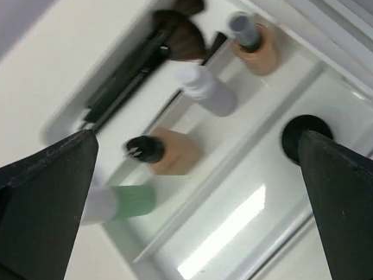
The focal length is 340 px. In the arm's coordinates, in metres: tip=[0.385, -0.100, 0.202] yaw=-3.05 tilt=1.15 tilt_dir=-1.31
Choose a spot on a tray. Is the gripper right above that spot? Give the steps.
Tray: pixel (337, 96)
Going straight down, the gripper lands at: (272, 162)
Error right in the image: about 0.065 m
Error up in the image: about 0.058 m
Image right, in the arm's axes = (cos(yaw), sin(yaw)) = (cos(-3.05), sin(-3.05)) = (-0.996, -0.091)
Image up, in the arm's axes = (-sin(yaw), cos(yaw)) = (0.091, -0.996)
Move = error right * image right + error up * image up = 0.065 * (-0.996, -0.091) + 0.058 * (0.091, -0.996) = (-0.059, -0.064) m
New position = tip + move = (0.385, -0.100) + (-0.059, -0.064) = (0.326, -0.164) m
Distance to move = sqrt((-0.059)^2 + (-0.064)^2) = 0.087 m
Lined up (within 0.02 m)? 0.087 >= 0.02, so no
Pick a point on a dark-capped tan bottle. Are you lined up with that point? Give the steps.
Dark-capped tan bottle: pixel (168, 151)
Going straight down, the gripper lands at: (272, 162)
Error right in the image: about -0.076 m
Error up in the image: about 0.007 m
Image right, in the arm's axes = (cos(yaw), sin(yaw)) = (cos(-3.05), sin(-3.05)) = (-0.996, -0.091)
Image up, in the arm's axes = (-sin(yaw), cos(yaw)) = (0.091, -0.996)
Move = error right * image right + error up * image up = -0.076 * (-0.996, -0.091) + 0.007 * (0.091, -0.996) = (0.076, 0.000) m
New position = tip + move = (0.385, -0.100) + (0.076, 0.000) = (0.461, -0.100) m
Distance to move = sqrt(0.076^2 + 0.000^2) = 0.076 m
Lined up (within 0.02 m)? 0.076 >= 0.02, so no
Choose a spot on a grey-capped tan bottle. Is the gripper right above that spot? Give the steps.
Grey-capped tan bottle: pixel (258, 53)
Going straight down, the gripper lands at: (272, 162)
Error right in the image: about 0.003 m
Error up in the image: about 0.091 m
Image right, in the arm's axes = (cos(yaw), sin(yaw)) = (cos(-3.05), sin(-3.05)) = (-0.996, -0.091)
Image up, in the arm's axes = (-sin(yaw), cos(yaw)) = (0.091, -0.996)
Move = error right * image right + error up * image up = 0.003 * (-0.996, -0.091) + 0.091 * (0.091, -0.996) = (0.005, -0.091) m
New position = tip + move = (0.385, -0.100) + (0.005, -0.091) = (0.390, -0.191) m
Distance to move = sqrt(0.005^2 + (-0.091)^2) = 0.091 m
Lined up (within 0.02 m)? 0.091 >= 0.02, so no
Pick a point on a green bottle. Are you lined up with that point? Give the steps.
Green bottle: pixel (130, 200)
Going straight down, the gripper lands at: (272, 162)
Error right in the image: about -0.123 m
Error up in the image: about -0.034 m
Image right, in the arm's axes = (cos(yaw), sin(yaw)) = (cos(-3.05), sin(-3.05)) = (-0.996, -0.091)
Image up, in the arm's axes = (-sin(yaw), cos(yaw)) = (0.091, -0.996)
Move = error right * image right + error up * image up = -0.123 * (-0.996, -0.091) + (-0.034) * (0.091, -0.996) = (0.119, 0.045) m
New position = tip + move = (0.385, -0.100) + (0.119, 0.045) = (0.504, -0.055) m
Distance to move = sqrt(0.119^2 + 0.045^2) = 0.127 m
Lined up (within 0.02 m)? 0.127 >= 0.02, so no
